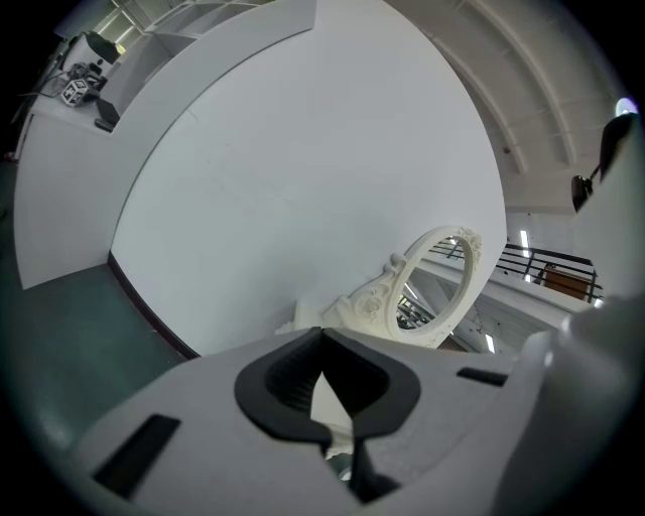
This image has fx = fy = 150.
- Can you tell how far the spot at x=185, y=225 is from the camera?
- Around 0.490 m.
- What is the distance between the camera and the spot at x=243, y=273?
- Around 0.556 m.
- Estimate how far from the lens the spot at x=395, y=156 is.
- Around 0.539 m.
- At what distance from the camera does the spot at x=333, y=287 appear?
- Around 0.613 m.
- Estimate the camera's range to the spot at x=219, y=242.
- Around 0.523 m.
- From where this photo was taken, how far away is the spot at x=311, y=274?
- Around 0.591 m.
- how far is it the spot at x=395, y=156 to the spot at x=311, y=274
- Around 0.611 m.
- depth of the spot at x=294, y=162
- Around 0.504 m.
